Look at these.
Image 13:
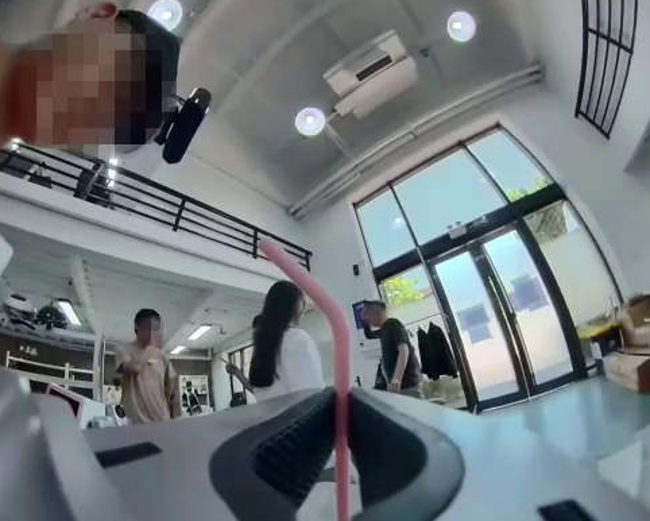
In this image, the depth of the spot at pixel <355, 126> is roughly 13.6 ft.
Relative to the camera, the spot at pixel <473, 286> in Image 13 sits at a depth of 8.4 ft.
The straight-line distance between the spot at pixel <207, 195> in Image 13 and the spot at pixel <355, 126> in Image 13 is 10.9 ft.
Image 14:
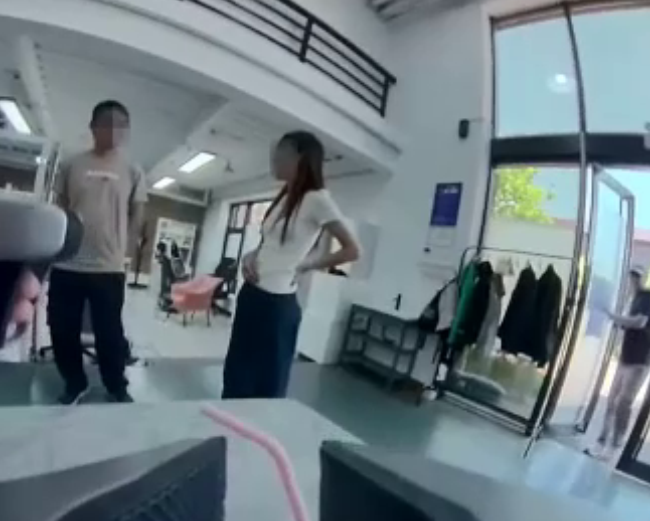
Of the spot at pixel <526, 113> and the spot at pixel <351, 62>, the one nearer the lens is the spot at pixel <526, 113>.
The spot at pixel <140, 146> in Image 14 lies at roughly 13.5 ft from the camera.
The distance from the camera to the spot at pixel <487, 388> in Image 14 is 9.2 ft.
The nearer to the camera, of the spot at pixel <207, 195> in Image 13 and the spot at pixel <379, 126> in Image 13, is the spot at pixel <207, 195> in Image 13.
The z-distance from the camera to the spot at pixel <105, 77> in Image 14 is 7.8 ft.
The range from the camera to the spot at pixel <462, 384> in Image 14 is 9.8 ft.
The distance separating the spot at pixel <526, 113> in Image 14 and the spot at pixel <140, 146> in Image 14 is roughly 16.8 ft.
